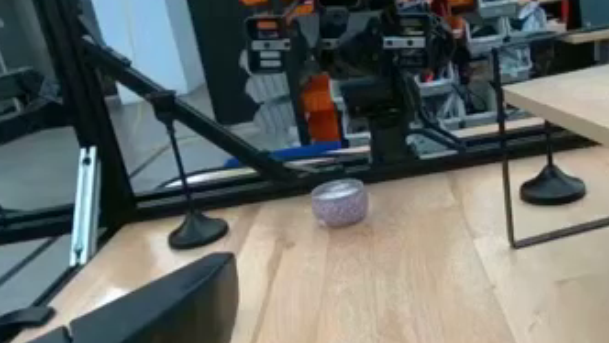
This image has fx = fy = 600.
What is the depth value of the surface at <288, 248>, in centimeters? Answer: 62.4
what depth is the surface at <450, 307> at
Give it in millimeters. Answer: 447
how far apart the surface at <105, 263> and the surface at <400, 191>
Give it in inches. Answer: 13.6
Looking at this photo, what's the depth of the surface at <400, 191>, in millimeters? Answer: 714
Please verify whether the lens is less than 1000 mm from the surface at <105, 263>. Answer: Yep.
